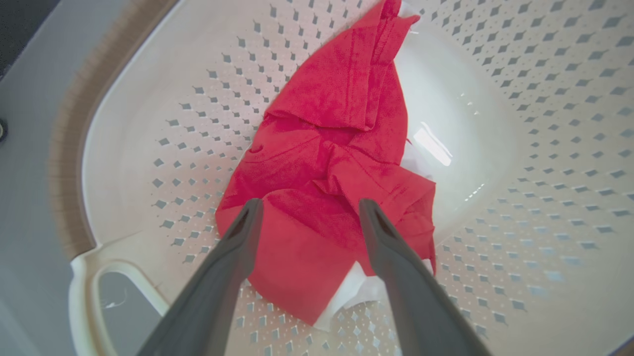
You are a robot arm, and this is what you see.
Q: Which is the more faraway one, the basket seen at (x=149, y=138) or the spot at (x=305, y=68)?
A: the spot at (x=305, y=68)
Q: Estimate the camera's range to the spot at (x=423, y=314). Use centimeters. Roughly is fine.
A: 6 centimeters
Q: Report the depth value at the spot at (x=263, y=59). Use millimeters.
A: 157 millimeters
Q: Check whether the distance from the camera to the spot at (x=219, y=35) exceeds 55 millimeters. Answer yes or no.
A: yes
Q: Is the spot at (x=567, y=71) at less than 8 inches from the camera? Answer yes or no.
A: yes
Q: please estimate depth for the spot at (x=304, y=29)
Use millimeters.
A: 159 millimeters
